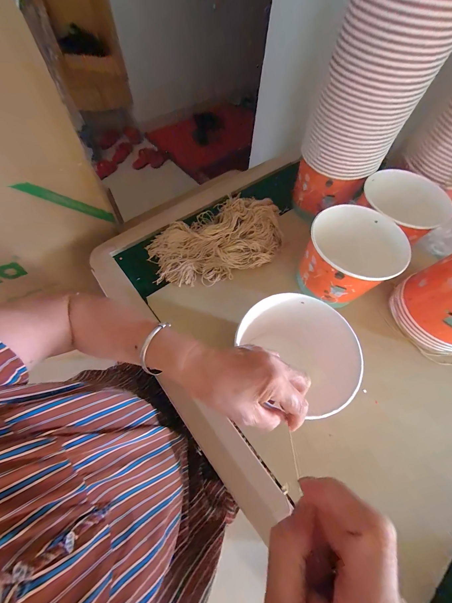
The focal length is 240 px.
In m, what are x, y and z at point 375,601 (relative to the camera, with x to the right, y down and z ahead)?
(0.063, 0.127, 0.101)

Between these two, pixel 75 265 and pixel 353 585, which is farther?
pixel 75 265

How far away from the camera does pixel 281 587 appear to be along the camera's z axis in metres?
0.127

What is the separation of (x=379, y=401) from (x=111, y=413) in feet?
1.407

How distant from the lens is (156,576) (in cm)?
26.4

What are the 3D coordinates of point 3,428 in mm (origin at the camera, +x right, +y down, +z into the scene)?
(-185, 106, 198)

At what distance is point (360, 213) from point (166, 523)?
564 mm

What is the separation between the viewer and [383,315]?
19.07 inches

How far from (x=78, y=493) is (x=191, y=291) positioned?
1.130 ft

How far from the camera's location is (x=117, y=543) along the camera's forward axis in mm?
232

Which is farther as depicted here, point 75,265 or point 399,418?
point 75,265

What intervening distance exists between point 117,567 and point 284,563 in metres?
0.190

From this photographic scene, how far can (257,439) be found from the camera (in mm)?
441

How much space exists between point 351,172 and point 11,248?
2.355ft

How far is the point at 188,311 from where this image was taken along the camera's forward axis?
18.99 inches

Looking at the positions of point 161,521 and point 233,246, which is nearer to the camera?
point 161,521

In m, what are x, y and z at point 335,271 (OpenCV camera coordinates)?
(0.177, -0.048, 0.384)

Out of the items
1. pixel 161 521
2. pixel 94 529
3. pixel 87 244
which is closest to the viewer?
pixel 94 529

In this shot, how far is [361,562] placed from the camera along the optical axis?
0.354 ft

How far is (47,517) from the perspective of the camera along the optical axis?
19.1 centimetres

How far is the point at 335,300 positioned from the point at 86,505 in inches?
17.89

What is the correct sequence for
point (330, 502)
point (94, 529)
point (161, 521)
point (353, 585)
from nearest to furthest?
point (353, 585), point (330, 502), point (94, 529), point (161, 521)

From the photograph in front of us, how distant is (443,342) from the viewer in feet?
1.410
